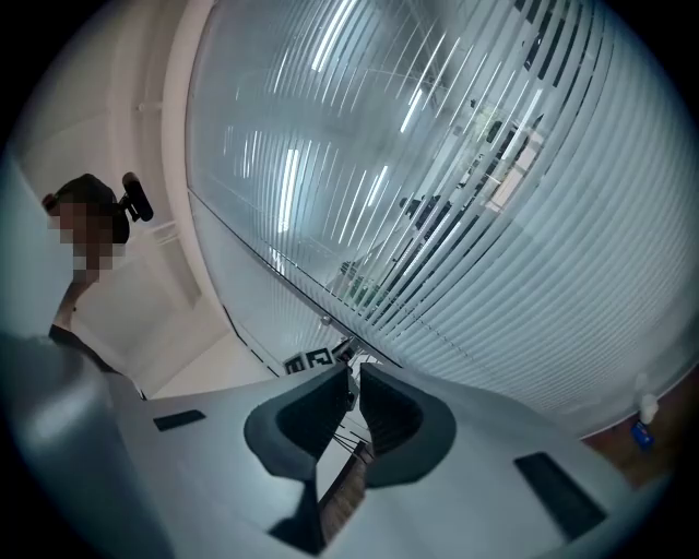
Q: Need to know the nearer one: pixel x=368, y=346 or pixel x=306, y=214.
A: Pixel x=306, y=214.
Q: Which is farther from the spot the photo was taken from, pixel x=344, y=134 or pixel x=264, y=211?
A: Pixel x=264, y=211.
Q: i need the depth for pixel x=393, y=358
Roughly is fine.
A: Approx. 400mm.
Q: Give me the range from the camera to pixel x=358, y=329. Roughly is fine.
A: Approx. 415mm.
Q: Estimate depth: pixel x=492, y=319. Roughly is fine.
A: Approx. 229mm.
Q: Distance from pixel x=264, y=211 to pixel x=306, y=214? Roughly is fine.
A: Approx. 156mm.
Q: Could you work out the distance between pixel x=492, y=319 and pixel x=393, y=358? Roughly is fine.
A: Approx. 256mm.
